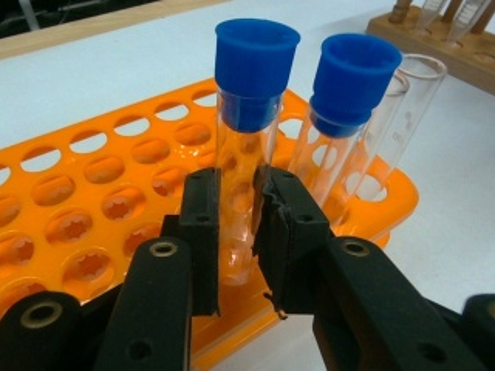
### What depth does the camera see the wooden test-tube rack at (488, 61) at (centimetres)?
27 centimetres

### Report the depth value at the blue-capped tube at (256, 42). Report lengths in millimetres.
59 millimetres

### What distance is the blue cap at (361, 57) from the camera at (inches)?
2 inches

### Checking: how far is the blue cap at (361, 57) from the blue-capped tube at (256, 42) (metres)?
0.02 metres

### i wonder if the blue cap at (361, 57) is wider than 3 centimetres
no

